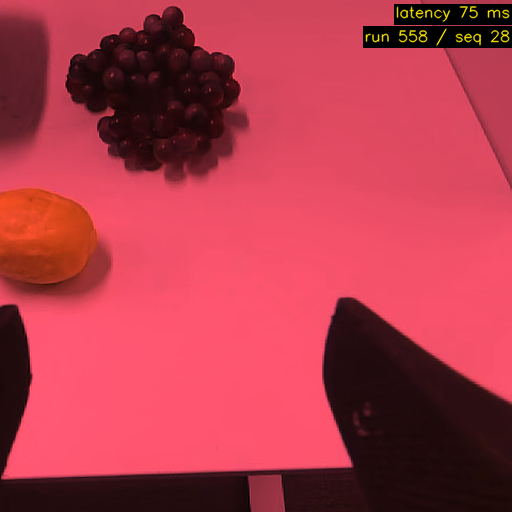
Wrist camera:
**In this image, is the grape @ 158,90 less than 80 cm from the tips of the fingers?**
yes

